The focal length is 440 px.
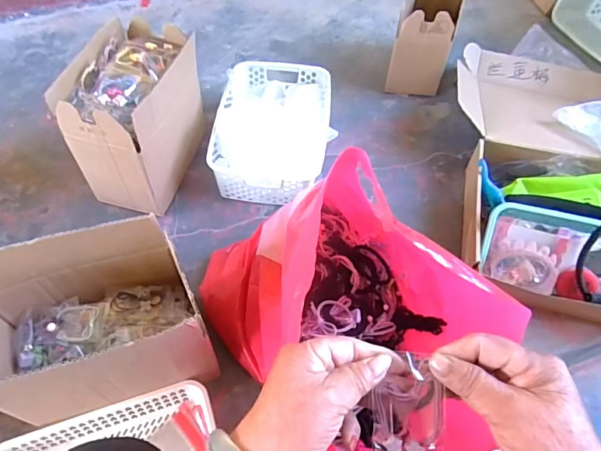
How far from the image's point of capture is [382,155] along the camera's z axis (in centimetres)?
87.5

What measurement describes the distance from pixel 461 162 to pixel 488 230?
23.7 cm

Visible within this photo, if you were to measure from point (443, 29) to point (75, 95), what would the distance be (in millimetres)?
665

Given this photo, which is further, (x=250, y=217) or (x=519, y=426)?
(x=250, y=217)

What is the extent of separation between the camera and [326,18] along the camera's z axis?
114.3cm

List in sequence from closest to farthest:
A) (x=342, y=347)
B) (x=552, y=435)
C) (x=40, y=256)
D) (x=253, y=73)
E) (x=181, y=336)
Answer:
(x=552, y=435)
(x=342, y=347)
(x=181, y=336)
(x=40, y=256)
(x=253, y=73)

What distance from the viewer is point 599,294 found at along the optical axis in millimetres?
650

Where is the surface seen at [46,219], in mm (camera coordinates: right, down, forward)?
(-440, -10, 736)

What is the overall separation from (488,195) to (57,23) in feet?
3.669

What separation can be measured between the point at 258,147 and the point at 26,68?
0.645m

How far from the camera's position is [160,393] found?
55.4 centimetres

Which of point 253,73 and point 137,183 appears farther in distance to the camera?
point 253,73

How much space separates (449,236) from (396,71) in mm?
376

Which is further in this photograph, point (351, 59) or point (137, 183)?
point (351, 59)

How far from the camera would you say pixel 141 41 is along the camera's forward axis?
72.8 cm

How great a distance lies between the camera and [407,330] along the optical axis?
22.84 inches

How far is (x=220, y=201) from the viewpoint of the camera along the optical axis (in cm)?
79.3

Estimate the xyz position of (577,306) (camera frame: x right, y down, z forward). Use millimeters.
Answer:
(392, 115, 649)

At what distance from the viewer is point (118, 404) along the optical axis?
53.7cm

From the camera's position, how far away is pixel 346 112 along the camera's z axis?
3.029ft

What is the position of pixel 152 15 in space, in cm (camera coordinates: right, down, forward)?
(-40.7, -57.6, 118.7)

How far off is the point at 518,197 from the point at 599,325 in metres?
0.218

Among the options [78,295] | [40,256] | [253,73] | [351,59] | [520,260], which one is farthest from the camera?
[351,59]
